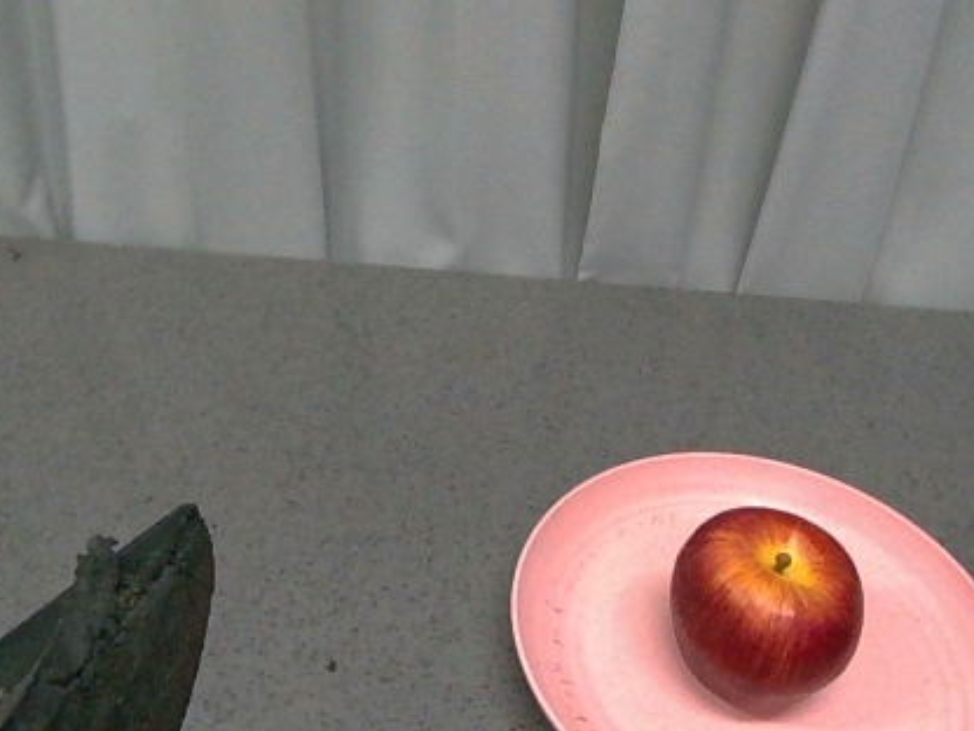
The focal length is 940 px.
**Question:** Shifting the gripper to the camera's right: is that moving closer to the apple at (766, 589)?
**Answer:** yes

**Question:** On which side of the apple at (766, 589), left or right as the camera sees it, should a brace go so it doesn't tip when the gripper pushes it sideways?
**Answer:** right

